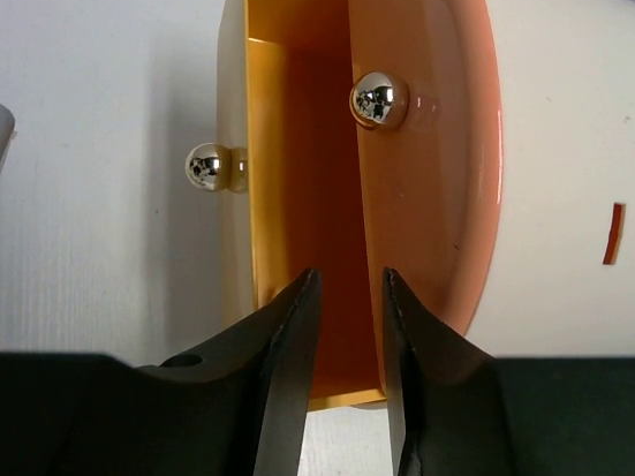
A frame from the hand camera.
Operator: Is the target, the open yellow drawer at (294, 176), left or right of where the fingers are?
1. right
2. left
Robot: 2
Operator: How much more must the gripper move forward for its fingers to be level with the open yellow drawer at (294, 176)?
1. 9.8 cm
2. 17.2 cm
3. 5.6 cm
4. 30.0 cm
Robot: 1
